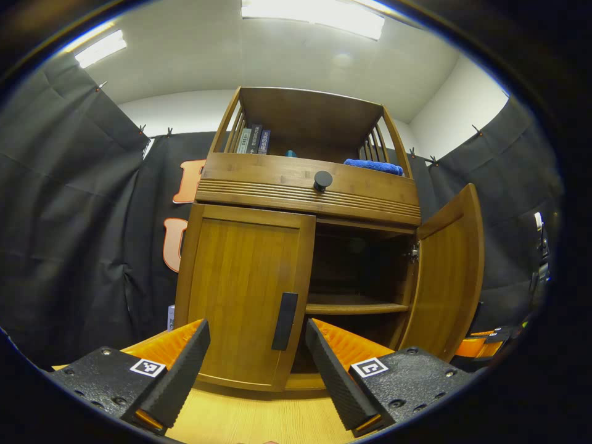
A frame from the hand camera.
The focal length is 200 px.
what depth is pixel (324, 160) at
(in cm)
93 centimetres, roughly.
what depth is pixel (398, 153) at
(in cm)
54 centimetres, roughly.
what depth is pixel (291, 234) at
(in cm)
41 centimetres, roughly.
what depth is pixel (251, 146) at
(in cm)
67 centimetres, roughly.
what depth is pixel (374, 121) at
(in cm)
72 centimetres, roughly.
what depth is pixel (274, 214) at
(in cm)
41 centimetres, roughly.
